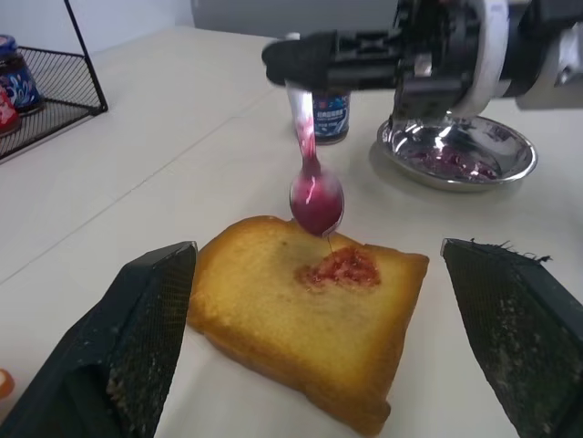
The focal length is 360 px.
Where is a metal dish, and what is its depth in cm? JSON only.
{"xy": [476, 154], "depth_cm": 34.0}
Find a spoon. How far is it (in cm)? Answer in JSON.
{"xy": [316, 195], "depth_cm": 20.6}
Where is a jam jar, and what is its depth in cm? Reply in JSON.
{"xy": [16, 79], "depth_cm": 43.7}
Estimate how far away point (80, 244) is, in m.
0.275
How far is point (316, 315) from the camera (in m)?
0.195
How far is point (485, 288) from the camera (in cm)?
8.1
